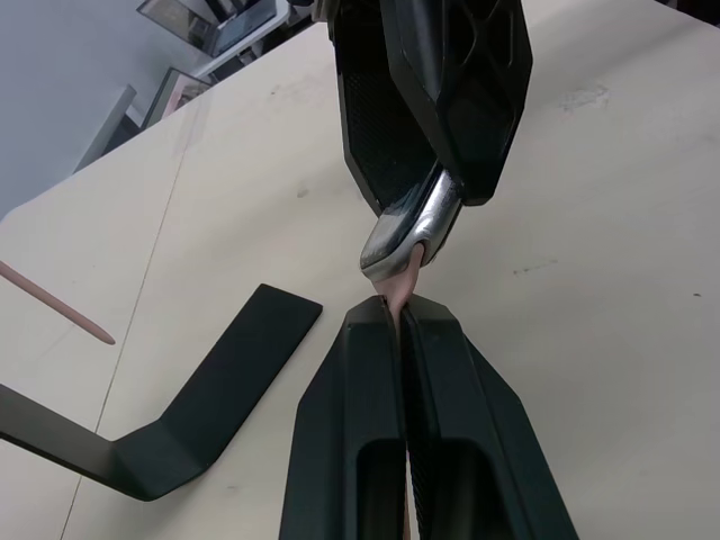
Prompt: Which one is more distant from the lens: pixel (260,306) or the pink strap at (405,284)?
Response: pixel (260,306)

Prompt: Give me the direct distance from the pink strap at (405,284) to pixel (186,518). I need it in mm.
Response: approx. 198 millimetres

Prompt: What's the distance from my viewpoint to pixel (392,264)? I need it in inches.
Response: approx. 3.6 inches

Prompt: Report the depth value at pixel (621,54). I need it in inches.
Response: approx. 10.2 inches

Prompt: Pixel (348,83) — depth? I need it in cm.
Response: approx. 13.4 centimetres

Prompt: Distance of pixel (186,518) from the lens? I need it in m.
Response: approx. 0.215 metres

